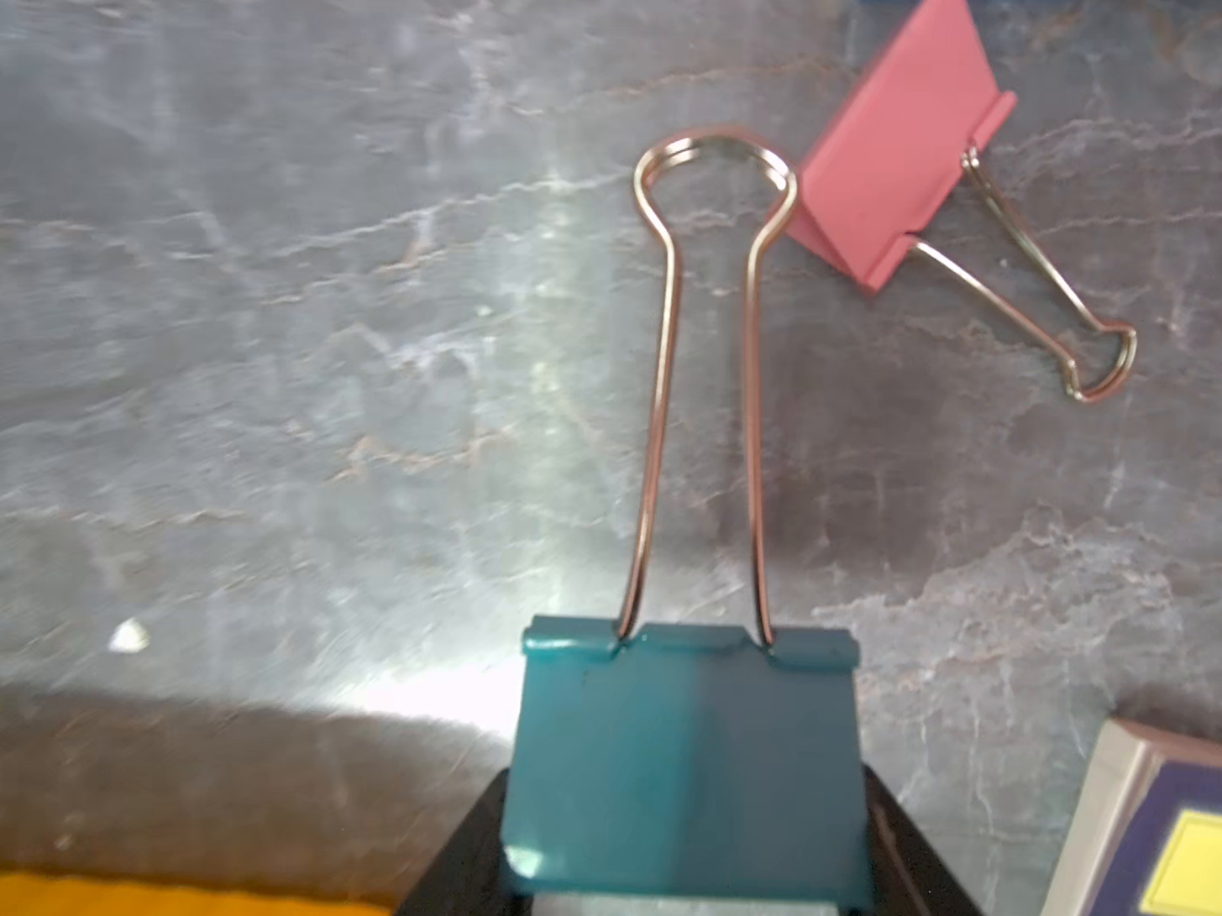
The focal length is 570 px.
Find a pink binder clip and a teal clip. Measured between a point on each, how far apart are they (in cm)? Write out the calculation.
Pink binder clip: pixel (916, 123), depth ~ 12.5 cm
Teal clip: pixel (686, 759), depth ~ 8.3 cm
Gap across the image ~ 12.3 cm
Depth gap = 12.5 - 8.3 = 4.2 cm
Distance = sqrt(gap across the image**2 + depth gap**2) = sqrt(12.3**2 + 4.2**2) = 13.0 cm
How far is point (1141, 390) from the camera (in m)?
0.148
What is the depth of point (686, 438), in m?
0.151
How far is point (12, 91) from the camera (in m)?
0.141
